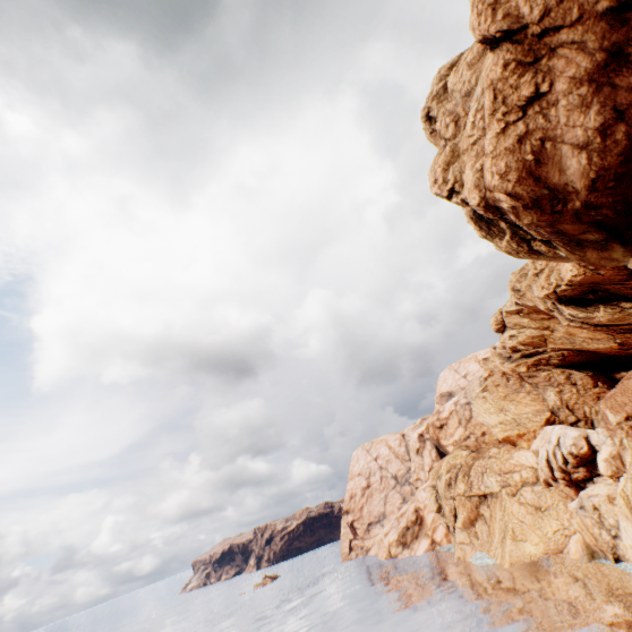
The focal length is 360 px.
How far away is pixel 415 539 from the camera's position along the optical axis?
77.4m

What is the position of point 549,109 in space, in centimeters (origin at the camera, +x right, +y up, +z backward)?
(911, 803, -1406)

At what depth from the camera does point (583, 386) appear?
162 feet

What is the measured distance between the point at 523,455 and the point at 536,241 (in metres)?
54.0

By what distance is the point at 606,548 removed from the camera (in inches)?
1494

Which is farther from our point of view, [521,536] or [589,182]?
[521,536]

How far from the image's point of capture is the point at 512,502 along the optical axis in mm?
54467

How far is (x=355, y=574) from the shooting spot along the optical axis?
7630cm

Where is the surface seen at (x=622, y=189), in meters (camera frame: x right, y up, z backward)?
(11.63, 4.79, -13.70)

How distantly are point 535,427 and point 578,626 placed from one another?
32386mm

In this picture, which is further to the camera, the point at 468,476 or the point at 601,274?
the point at 468,476

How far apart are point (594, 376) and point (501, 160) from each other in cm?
4624

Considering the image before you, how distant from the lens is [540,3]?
13.5 metres

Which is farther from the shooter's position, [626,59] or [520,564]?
[520,564]

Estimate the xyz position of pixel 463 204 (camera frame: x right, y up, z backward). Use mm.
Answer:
(8321, 6260, -20309)

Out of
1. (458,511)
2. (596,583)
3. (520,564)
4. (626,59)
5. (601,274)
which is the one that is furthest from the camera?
(458,511)

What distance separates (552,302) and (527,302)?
491 cm

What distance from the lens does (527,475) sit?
57395mm

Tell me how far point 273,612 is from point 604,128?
291ft

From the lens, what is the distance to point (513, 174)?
15.5 metres

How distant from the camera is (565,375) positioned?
166ft

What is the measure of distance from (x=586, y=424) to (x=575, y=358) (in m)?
10.2

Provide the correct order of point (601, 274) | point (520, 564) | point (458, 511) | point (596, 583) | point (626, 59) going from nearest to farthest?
point (626, 59) < point (601, 274) < point (596, 583) < point (520, 564) < point (458, 511)
